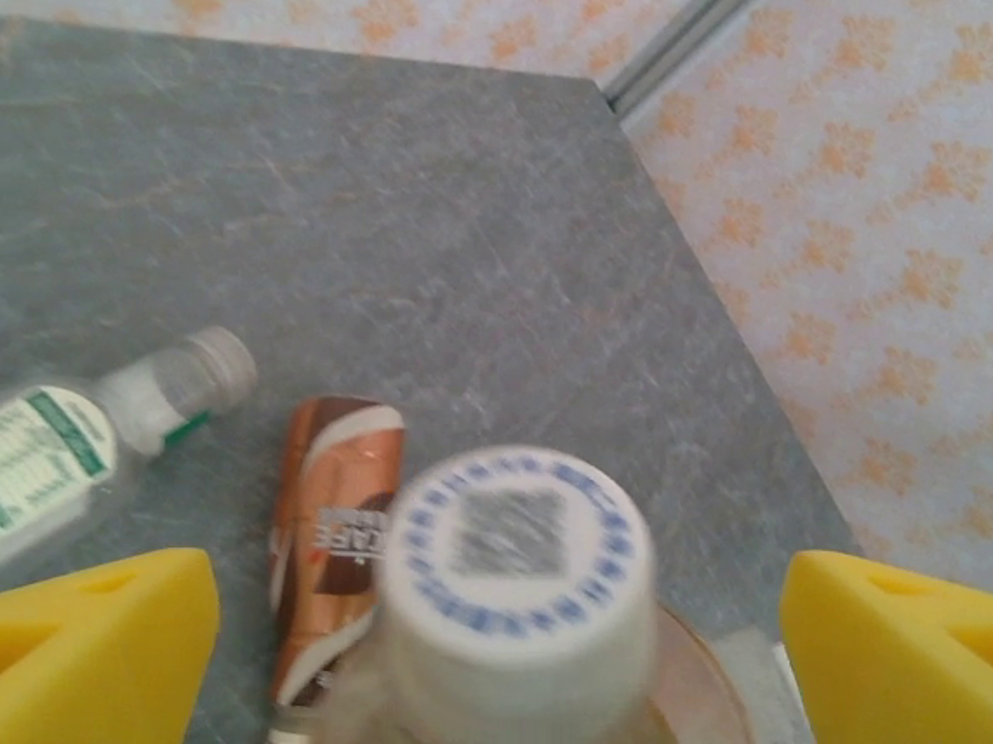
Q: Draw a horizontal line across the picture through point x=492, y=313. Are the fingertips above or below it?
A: below
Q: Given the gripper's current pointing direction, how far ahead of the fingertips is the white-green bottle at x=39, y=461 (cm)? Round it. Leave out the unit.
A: 13
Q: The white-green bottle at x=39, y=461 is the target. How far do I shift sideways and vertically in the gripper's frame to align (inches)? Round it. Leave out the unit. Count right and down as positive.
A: (-7, 3)
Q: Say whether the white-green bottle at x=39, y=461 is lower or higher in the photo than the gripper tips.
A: higher
